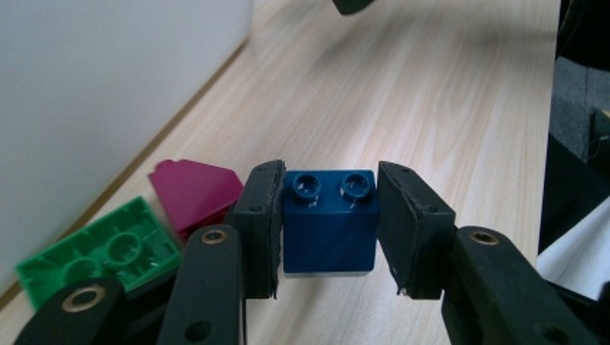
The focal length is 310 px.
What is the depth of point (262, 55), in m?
0.21
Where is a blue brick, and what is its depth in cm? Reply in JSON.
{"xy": [331, 204], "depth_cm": 9.1}
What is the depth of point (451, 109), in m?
0.21
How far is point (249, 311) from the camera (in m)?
0.14
